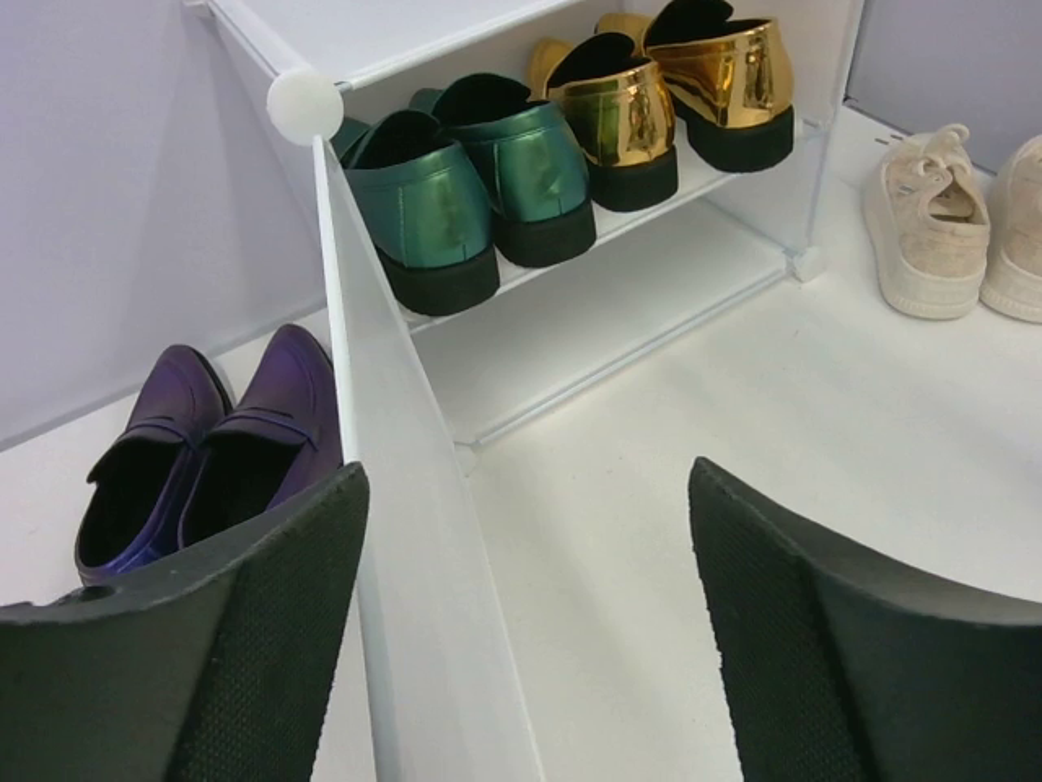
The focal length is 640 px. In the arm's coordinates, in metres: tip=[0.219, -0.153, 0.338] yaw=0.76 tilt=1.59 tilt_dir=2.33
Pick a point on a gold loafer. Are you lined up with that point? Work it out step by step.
Gold loafer: at (609, 90)
Where the gripper would land if lowered vertically: (598, 766)
Offset right in the picture ≈ 0.050 m
Offset up in the picture ≈ 0.383 m
Picture right, in the arm's axes = (cos(yaw), sin(yaw)) = (cos(0.76), sin(0.76)) = (0.725, 0.689)
Picture up, in the arm's axes = (-sin(yaw), cos(yaw)) = (-0.689, 0.725)
Move = offset right × picture right + offset up × picture up = 0.050 × (0.725, 0.689) + 0.383 × (-0.689, 0.725) = (-0.228, 0.312) m
Goal = tip + move = (0.219, -0.153) + (-0.228, 0.312) = (-0.009, 0.159) m
Distance to move = √((-0.228)² + 0.312²) = 0.386 m
Lined up (within 0.02 m)? 0.386 ≥ 0.02, so no
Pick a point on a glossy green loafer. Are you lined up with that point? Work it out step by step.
Glossy green loafer: at (518, 139)
Where the gripper would land if lowered vertically: (598, 766)
Offset right in the picture ≈ -0.015 m
Offset up in the picture ≈ 0.318 m
Picture right, in the arm's axes = (cos(yaw), sin(yaw)) = (cos(0.76), sin(0.76)) = (0.725, 0.689)
Picture up, in the arm's axes = (-sin(yaw), cos(yaw)) = (-0.689, 0.725)
Move = offset right × picture right + offset up × picture up = -0.015 × (0.725, 0.689) + 0.318 × (-0.689, 0.725) = (-0.230, 0.220) m
Goal = tip + move = (0.219, -0.153) + (-0.230, 0.220) = (-0.011, 0.067) m
Distance to move = √((-0.230)² + 0.220²) = 0.318 m
Lined up (within 0.02 m)? 0.318 ≥ 0.02, so no
